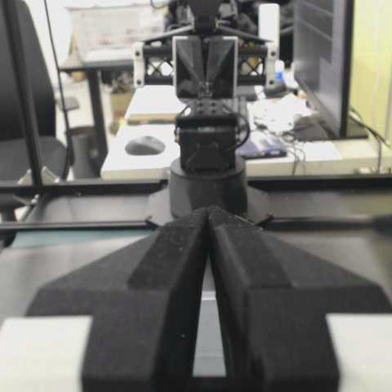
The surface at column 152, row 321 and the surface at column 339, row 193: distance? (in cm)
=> 86.3
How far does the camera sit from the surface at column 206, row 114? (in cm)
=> 71.9
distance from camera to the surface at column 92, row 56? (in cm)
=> 194.3
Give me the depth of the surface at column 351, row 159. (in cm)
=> 113.3
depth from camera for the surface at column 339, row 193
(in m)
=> 0.905
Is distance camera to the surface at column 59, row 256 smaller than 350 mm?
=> No
